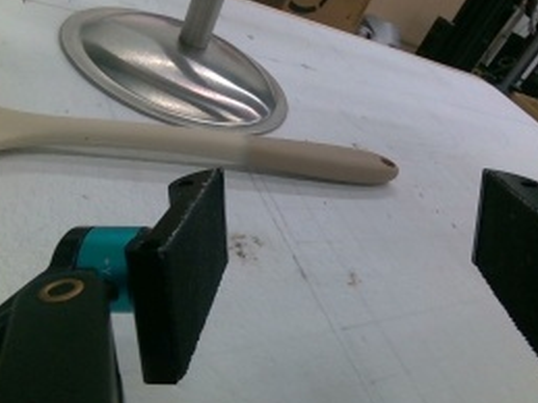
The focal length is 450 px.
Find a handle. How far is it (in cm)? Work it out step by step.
Position in the image: (291, 156)
Endpoints: (12, 125), (398, 170)
Span in pixels = sqrt((398 - 12)^2 + (170 - 125)^2) = 389 px
Actual span: about 21.2 cm
Distance = focal length * actual span / span in pixels = 450 * 21.2 / 389 = 24.5 cm
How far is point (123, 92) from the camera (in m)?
0.24
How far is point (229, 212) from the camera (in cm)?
21.1
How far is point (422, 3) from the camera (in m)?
3.27
